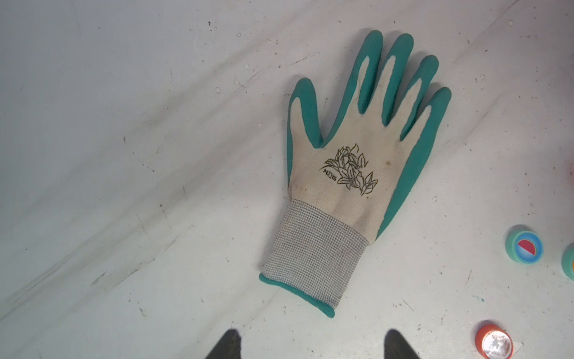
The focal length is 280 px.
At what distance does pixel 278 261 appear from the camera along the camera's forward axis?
22.8 cm

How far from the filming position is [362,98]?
9.02 inches

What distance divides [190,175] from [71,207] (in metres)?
0.11

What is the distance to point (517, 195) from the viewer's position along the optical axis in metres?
0.22

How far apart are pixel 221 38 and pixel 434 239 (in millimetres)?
258

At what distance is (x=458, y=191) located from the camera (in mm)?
226

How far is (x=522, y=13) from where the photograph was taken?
0.23m

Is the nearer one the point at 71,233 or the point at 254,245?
the point at 254,245

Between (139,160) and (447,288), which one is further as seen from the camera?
(139,160)

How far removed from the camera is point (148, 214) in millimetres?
264

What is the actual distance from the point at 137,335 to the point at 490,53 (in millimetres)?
390

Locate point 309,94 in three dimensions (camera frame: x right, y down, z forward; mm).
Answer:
(20, -67, 238)

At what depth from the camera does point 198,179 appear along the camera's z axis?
261mm

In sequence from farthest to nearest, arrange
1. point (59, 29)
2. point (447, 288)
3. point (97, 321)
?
point (59, 29) > point (97, 321) > point (447, 288)

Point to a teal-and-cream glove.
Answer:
(354, 167)

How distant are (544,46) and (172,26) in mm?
342

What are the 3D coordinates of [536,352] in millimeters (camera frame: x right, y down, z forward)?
(205, 133, 203)

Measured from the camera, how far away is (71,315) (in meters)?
0.27
